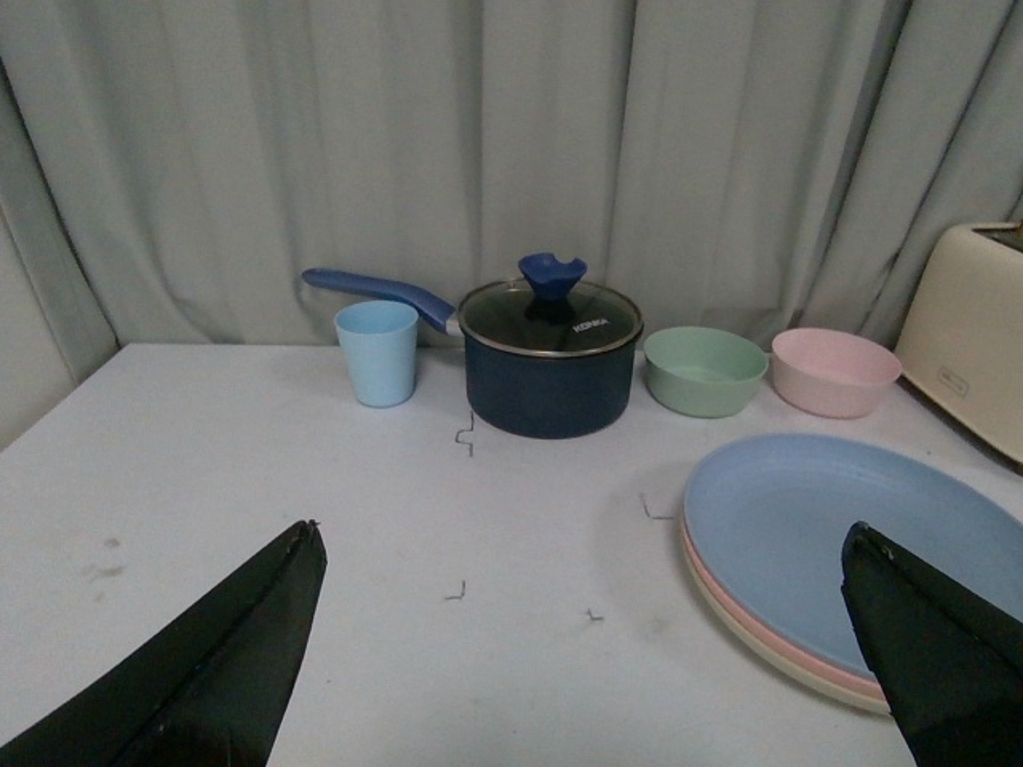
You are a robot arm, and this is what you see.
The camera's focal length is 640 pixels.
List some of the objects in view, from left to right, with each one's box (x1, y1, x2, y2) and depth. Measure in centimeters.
1. gray curtain: [0, 0, 1023, 345]; 59.5 cm
2. light blue cup: [334, 300, 419, 407]; 56.3 cm
3. dark blue pot: [465, 336, 635, 439]; 54.4 cm
4. green bowl: [644, 328, 769, 419]; 66.8 cm
5. blue plate: [684, 435, 1023, 679]; 46.6 cm
6. pink bowl: [772, 328, 902, 419]; 67.3 cm
7. cream toaster: [895, 224, 1023, 465]; 58.8 cm

